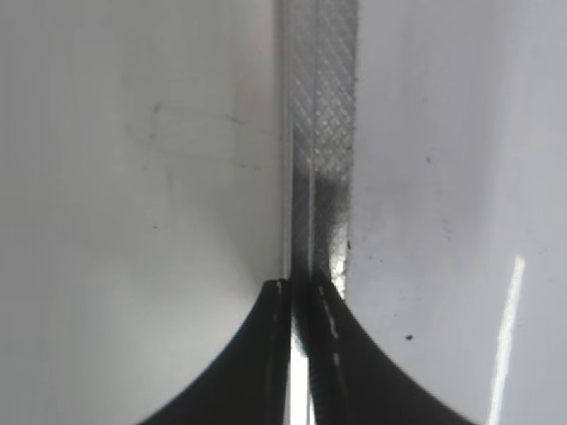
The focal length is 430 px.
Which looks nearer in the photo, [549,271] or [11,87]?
[11,87]

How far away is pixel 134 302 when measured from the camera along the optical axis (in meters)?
0.117

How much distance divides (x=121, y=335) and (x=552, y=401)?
5.34 inches

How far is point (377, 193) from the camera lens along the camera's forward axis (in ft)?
0.381

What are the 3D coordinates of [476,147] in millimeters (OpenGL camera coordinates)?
(51, 13, -116)

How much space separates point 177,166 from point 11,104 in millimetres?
40

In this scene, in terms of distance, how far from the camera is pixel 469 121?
0.375 feet

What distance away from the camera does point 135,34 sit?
10.1 cm

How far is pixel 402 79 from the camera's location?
0.109 metres

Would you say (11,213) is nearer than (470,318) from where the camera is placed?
Yes

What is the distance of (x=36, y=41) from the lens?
0.099 metres

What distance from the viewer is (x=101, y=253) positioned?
0.370 feet

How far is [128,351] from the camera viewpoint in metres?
0.120

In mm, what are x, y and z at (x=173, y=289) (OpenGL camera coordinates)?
(-30, -25, -117)

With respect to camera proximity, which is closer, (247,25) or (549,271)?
(247,25)

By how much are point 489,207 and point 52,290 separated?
0.118 meters

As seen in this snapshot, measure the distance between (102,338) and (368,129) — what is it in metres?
0.090

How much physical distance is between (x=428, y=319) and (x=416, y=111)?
6.0 cm

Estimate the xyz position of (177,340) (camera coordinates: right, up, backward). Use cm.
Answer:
(-2.9, -3.9, -12.1)

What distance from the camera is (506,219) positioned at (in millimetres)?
123

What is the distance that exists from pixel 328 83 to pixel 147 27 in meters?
0.044
